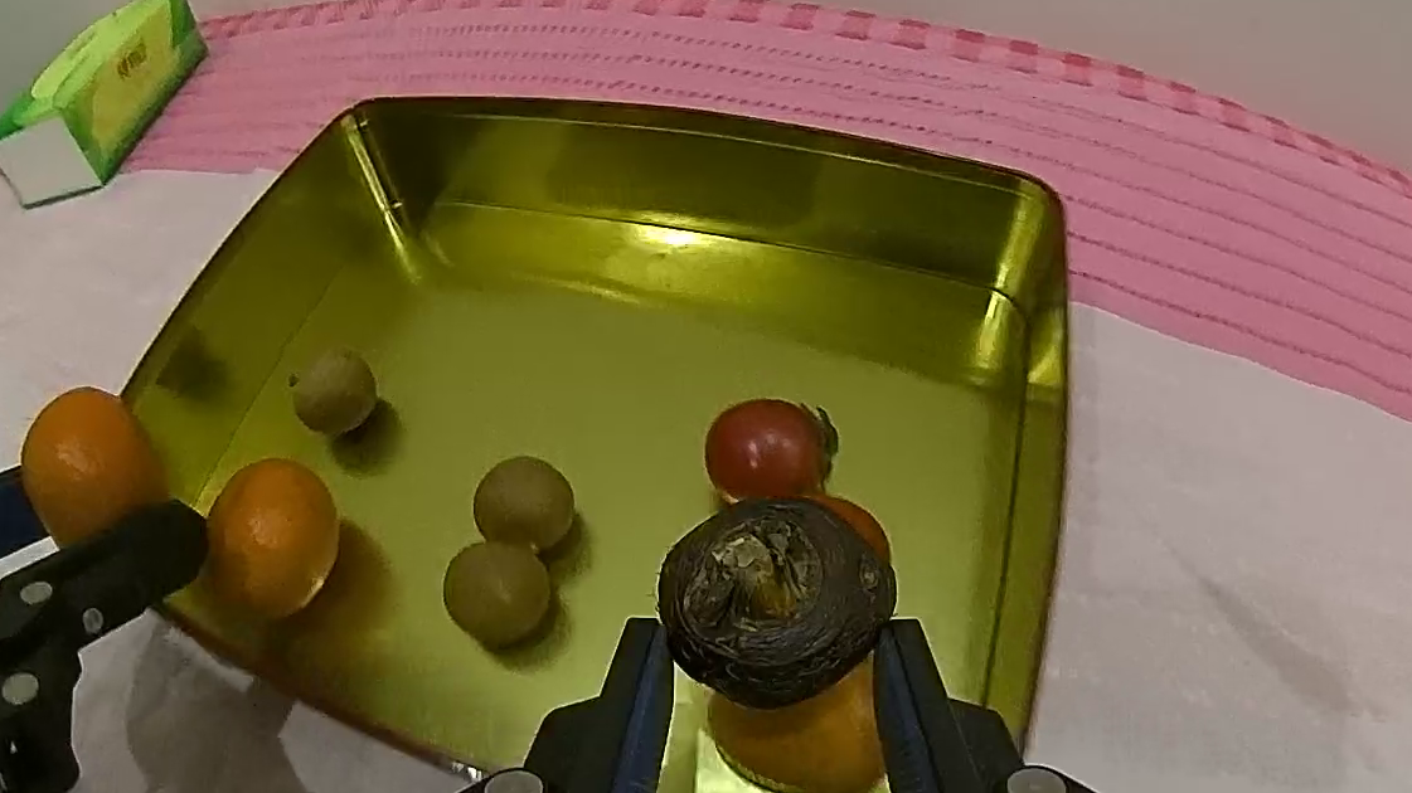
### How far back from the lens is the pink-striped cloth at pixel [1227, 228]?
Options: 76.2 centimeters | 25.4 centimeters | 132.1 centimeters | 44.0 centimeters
25.4 centimeters

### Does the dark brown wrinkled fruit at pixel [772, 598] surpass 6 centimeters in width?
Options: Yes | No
No

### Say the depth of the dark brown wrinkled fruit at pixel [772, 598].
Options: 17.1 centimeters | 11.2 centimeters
11.2 centimeters

